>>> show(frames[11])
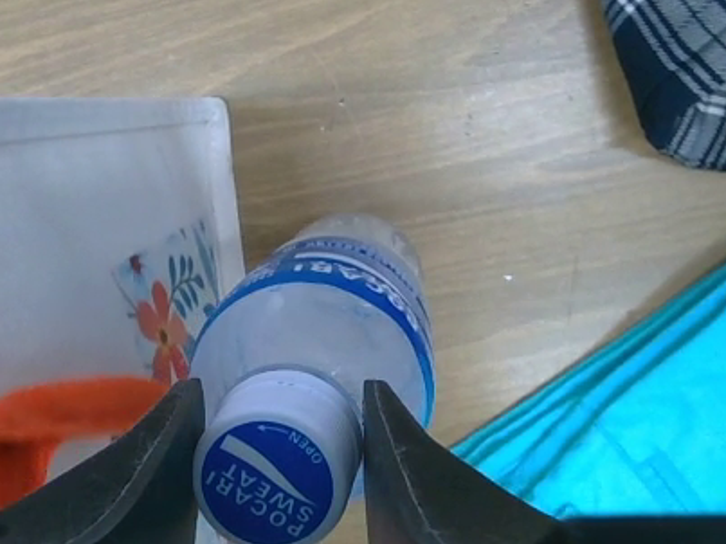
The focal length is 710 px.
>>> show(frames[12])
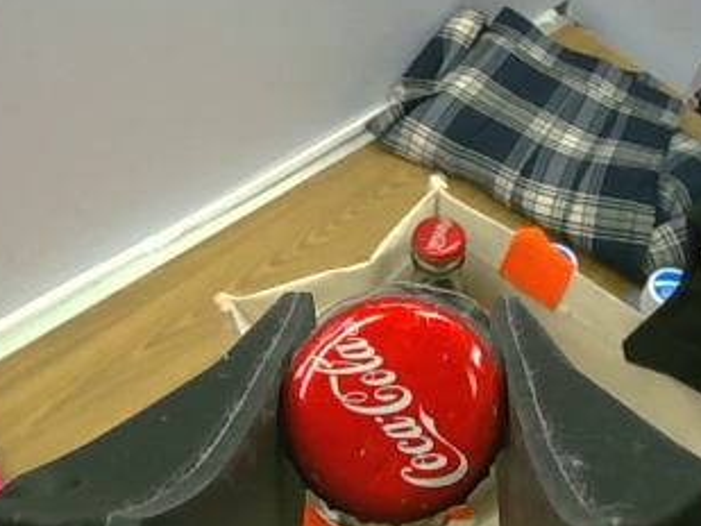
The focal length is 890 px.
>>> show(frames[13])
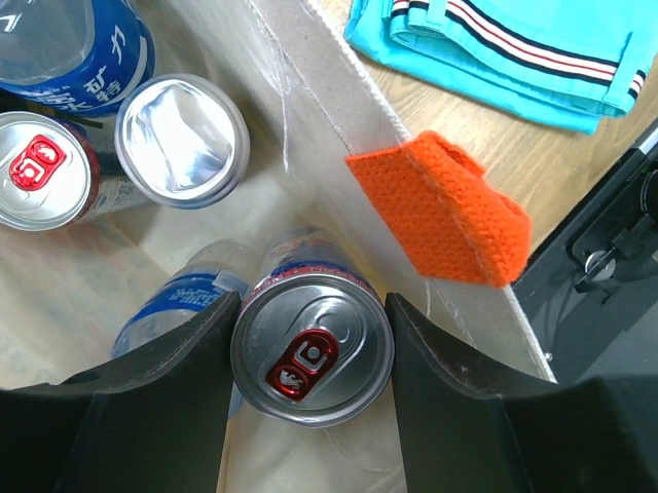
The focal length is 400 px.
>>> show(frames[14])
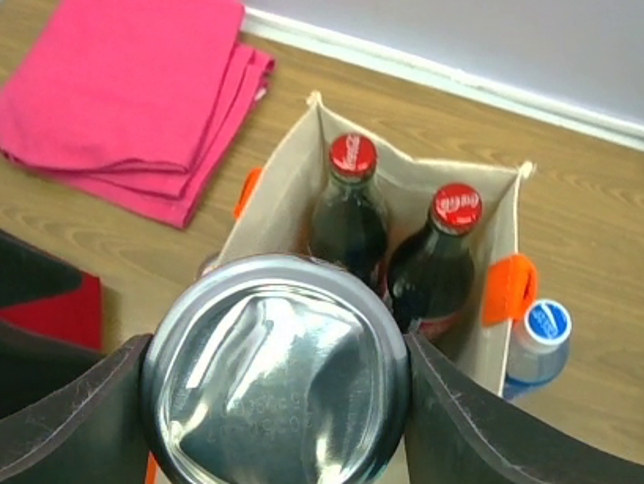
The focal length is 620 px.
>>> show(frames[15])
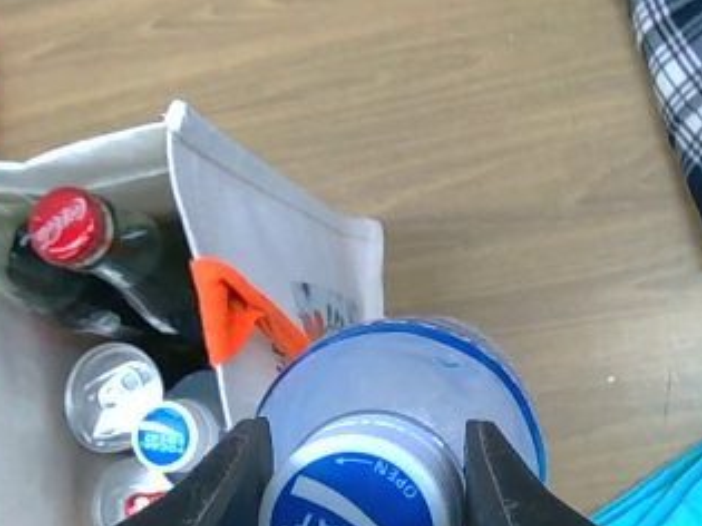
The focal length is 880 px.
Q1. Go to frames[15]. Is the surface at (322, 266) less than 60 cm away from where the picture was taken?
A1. yes

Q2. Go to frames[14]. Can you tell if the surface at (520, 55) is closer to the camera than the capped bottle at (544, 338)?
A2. no

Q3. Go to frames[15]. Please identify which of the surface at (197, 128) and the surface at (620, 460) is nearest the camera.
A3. the surface at (197, 128)

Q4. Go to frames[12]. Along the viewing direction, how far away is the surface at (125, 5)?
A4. about 65.8 cm

